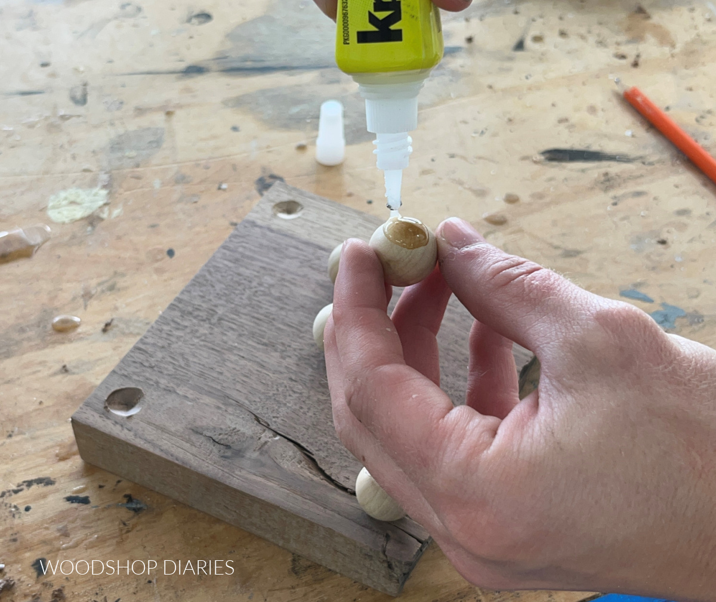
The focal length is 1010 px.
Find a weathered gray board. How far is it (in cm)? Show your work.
Pixel: (258, 397)
Edges: (230, 236), (294, 551)
Size in the image = sqrt((294 - 230)^2 + (551 - 236)^2) = 321 px
Actual size ≈ 9.8 cm
Distance = focal length * actual size / size in the image = 1010 * 9.8 / 321 = 30.8 cm
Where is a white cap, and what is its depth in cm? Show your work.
Pixel: (330, 135)
Edges: (329, 164), (332, 100)
Size in the image = sqrt((332 - 329)^2 + (164 - 100)^2) = 64 px
Actual size ≈ 2.6 cm
Distance = focal length * actual size / size in the image = 1010 * 2.6 / 64 = 41.0 cm
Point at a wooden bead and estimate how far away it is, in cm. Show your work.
Pixel: (404, 250)
Edges: (391, 218), (416, 281)
Size in the image = sqrt((416 - 391)^2 + (281 - 218)^2) = 68 px
Actual size ≈ 1.9 cm
Distance = focal length * actual size / size in the image = 1010 * 1.9 / 68 = 28.2 cm
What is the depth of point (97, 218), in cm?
38.6
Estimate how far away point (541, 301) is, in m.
0.239
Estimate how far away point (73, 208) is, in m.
0.388
